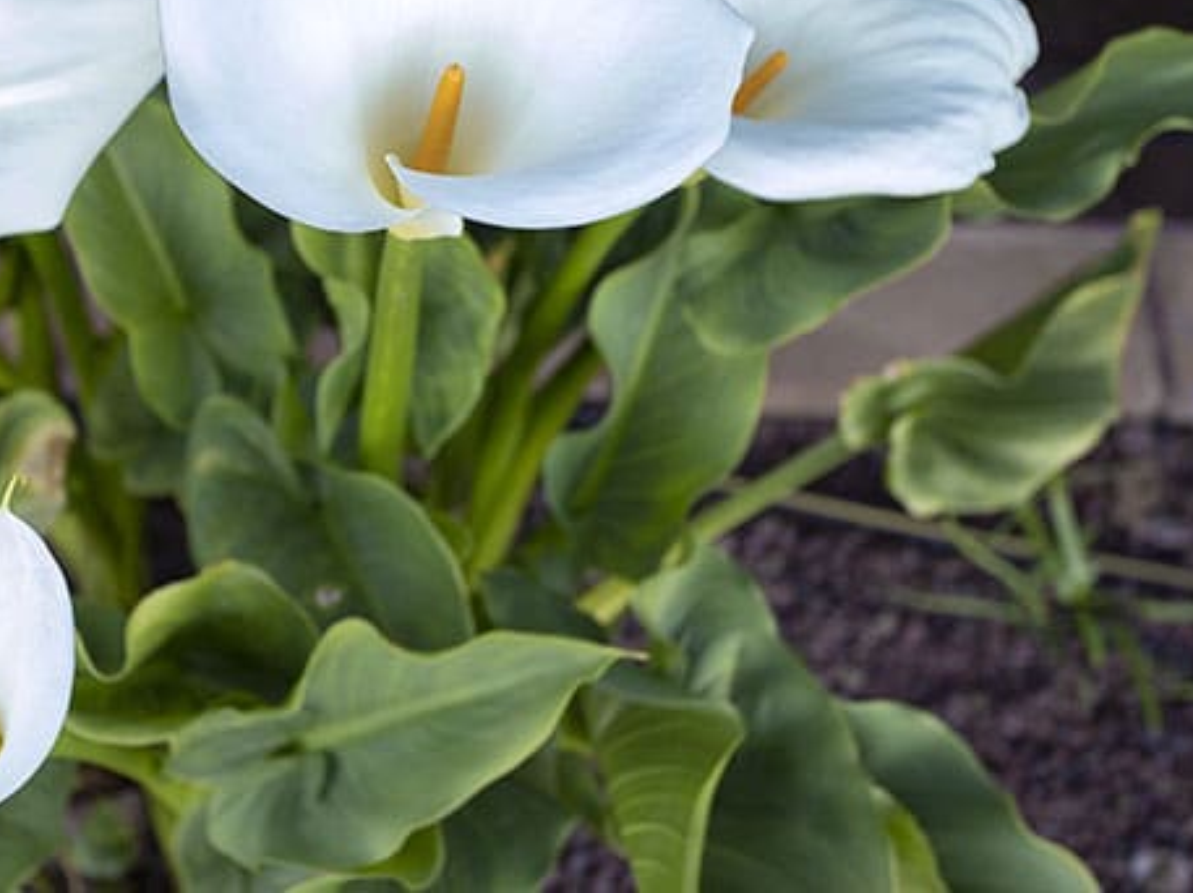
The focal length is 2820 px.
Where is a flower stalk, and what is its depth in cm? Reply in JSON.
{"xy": [390, 356], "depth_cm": 112.4}
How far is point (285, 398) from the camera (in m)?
1.260
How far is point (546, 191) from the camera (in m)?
0.884
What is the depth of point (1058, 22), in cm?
161.6
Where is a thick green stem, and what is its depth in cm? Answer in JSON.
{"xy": [531, 356], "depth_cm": 132.2}
